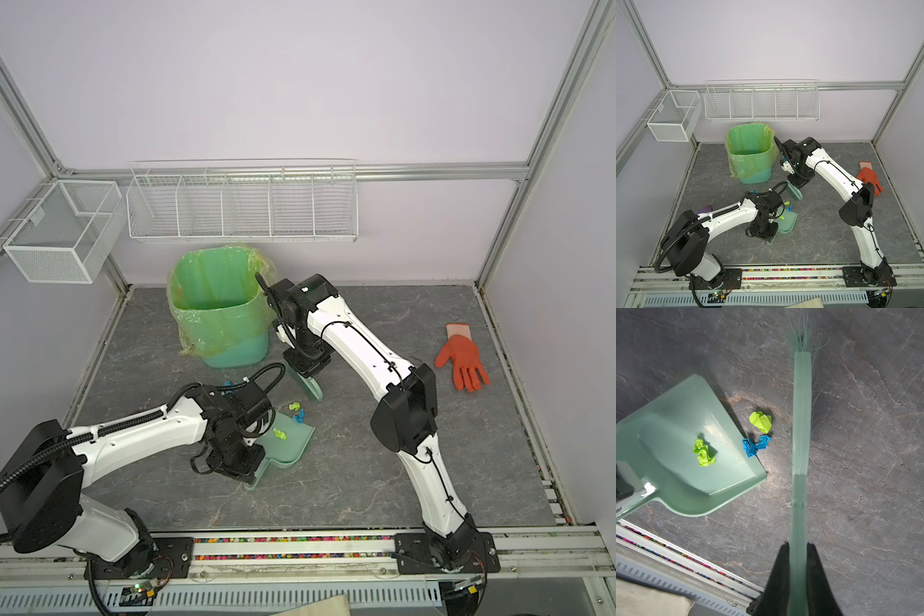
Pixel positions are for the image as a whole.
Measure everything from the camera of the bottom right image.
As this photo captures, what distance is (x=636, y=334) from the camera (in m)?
0.20

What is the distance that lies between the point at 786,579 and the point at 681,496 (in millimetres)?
232

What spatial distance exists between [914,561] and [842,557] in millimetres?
145

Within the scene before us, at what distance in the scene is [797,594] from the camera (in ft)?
0.23

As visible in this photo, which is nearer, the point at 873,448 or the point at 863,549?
the point at 873,448

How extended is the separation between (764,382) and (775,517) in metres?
0.19

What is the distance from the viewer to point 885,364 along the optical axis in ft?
0.58

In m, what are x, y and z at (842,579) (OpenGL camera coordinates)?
(0.153, -0.229, -0.347)

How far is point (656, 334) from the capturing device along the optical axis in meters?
0.20

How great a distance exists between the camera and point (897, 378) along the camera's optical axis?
179mm

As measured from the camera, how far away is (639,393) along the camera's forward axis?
0.23m

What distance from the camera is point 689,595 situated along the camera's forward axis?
0.41 m

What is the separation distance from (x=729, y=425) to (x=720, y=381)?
50 mm

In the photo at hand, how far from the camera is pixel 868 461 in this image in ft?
0.75

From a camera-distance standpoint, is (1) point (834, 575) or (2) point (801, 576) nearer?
(2) point (801, 576)

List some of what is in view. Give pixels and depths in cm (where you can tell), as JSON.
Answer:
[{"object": "table", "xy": [906, 428], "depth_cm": 20.1}, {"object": "paper scraps", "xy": [704, 453], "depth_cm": 24.4}, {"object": "dustpan", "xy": [674, 473], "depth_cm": 26.2}, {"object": "brush", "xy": [801, 414]}]

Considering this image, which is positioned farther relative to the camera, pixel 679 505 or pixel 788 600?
pixel 679 505

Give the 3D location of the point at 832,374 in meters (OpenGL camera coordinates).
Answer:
(0.073, 0.095, -0.188)
